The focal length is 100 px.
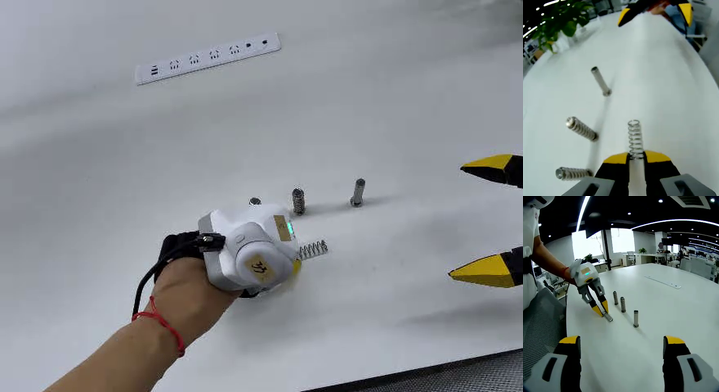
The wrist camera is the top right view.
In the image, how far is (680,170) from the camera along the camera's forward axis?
0.280ft

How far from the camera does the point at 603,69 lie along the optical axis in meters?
0.239

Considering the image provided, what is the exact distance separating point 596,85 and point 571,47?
1.355ft

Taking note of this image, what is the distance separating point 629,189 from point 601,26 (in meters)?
0.822

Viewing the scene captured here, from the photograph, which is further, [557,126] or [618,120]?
[557,126]

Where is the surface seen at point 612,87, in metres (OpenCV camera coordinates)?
(-0.016, -0.020, 0.194)

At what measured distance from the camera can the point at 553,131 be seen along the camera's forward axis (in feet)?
0.564

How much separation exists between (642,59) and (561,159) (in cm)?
26.3

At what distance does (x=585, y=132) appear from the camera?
120 millimetres

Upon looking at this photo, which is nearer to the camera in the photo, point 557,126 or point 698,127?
point 698,127

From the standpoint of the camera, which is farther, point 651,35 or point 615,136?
point 651,35

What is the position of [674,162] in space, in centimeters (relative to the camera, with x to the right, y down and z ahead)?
(6.2, 7.8, 9.4)

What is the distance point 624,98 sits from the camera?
172 millimetres

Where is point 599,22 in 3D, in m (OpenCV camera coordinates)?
(-0.235, -0.743, 0.805)

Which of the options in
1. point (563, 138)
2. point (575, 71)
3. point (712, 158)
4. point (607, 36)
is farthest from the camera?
point (607, 36)

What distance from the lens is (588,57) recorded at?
1.014 ft

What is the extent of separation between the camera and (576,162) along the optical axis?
0.412ft

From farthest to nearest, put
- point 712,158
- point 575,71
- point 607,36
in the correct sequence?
point 607,36, point 575,71, point 712,158

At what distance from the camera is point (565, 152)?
13.9 cm

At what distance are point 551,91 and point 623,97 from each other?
0.766 ft

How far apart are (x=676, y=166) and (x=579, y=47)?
1.683 feet

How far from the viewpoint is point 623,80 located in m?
0.198

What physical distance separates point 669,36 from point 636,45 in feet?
0.437
